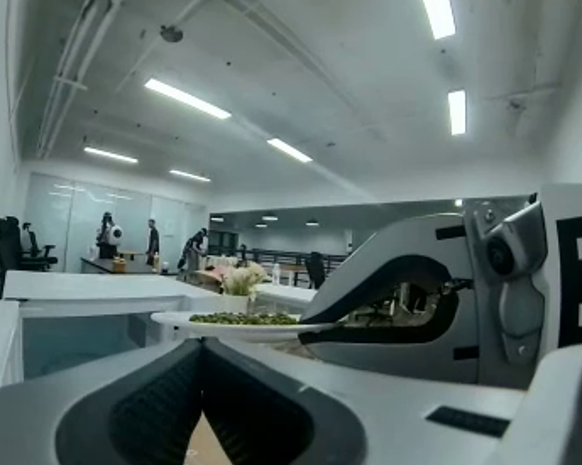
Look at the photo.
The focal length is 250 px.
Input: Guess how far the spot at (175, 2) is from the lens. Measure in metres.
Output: 1.843 metres
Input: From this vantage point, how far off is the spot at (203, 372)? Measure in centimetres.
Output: 9.6 centimetres
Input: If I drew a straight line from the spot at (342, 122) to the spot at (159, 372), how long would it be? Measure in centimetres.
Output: 493.7 centimetres
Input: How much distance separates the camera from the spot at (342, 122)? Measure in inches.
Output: 176.8 inches
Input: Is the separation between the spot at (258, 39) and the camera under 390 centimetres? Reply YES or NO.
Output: YES
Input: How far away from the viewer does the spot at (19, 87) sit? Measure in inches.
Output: 48.6 inches
